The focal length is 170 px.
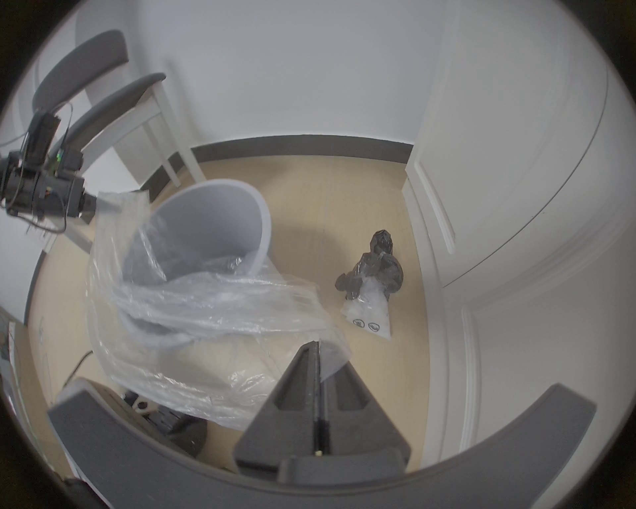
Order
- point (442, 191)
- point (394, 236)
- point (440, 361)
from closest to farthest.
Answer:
point (440, 361) < point (442, 191) < point (394, 236)

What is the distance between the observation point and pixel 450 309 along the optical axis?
249 millimetres

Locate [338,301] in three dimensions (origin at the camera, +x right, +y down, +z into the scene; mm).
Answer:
(44, 101, 369)

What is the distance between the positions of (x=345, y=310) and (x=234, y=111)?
31.53 inches

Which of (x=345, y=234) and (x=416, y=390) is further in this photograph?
(x=345, y=234)

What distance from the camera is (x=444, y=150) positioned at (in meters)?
0.27

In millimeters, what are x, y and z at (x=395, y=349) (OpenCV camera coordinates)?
(162, 196, 312)

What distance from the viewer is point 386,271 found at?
225 millimetres

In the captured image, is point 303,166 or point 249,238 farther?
point 303,166

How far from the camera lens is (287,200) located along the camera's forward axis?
53.4 centimetres

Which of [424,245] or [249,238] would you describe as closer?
[249,238]

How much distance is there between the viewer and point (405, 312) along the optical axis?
35.1 cm

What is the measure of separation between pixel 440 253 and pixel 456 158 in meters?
0.19

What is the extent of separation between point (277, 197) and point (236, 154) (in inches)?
15.50

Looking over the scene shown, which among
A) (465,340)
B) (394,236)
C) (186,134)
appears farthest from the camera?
(186,134)

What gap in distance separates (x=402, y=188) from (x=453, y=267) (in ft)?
1.26

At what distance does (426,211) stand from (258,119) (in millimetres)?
681

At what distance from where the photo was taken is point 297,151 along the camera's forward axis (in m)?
0.67

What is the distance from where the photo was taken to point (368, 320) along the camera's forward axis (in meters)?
0.30

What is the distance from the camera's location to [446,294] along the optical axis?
0.875 feet

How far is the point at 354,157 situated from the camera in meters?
0.66

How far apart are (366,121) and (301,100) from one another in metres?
0.25

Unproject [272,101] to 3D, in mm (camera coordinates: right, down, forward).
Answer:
(-168, -563, 486)
